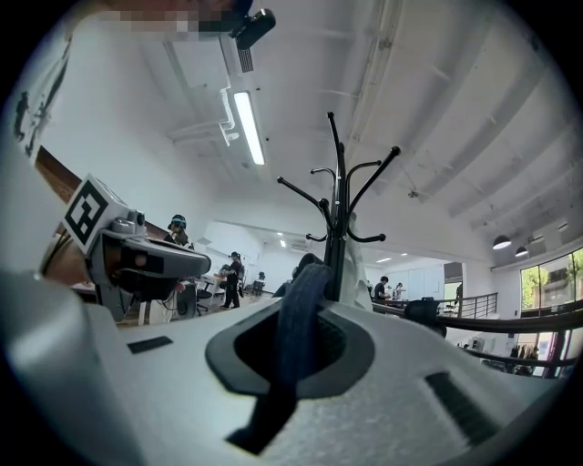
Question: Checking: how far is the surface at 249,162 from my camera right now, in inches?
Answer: Approximately 108.0 in

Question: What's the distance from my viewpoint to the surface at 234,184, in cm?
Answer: Approximately 351.4 cm

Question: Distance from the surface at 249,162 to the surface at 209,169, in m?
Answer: Approximately 1.148 m

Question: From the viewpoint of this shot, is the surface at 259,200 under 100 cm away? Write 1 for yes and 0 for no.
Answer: 0

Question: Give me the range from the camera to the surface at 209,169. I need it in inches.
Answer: Approximately 117.3 in

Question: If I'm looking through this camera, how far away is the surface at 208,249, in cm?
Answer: Approximately 356.5 cm

